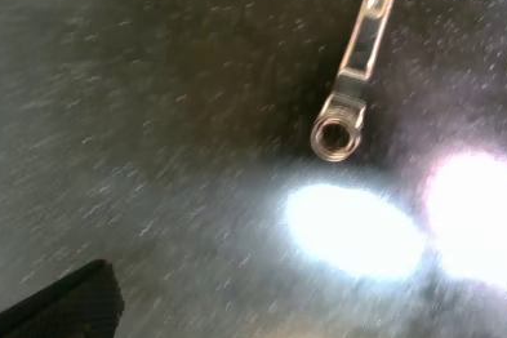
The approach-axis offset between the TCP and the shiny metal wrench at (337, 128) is 4 in.
